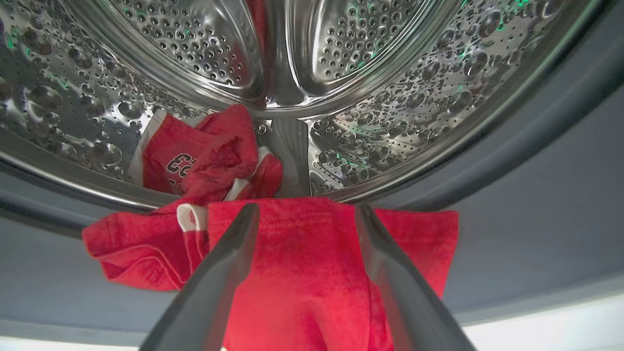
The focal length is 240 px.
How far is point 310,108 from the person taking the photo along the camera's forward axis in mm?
376

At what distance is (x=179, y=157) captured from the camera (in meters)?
0.26

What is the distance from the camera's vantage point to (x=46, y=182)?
14.8 centimetres

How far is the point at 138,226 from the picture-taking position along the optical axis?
0.424 ft

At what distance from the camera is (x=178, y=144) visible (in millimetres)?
269

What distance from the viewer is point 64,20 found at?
221 millimetres

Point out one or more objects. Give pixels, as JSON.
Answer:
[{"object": "drum", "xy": [380, 121]}, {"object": "clothes", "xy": [302, 273]}]
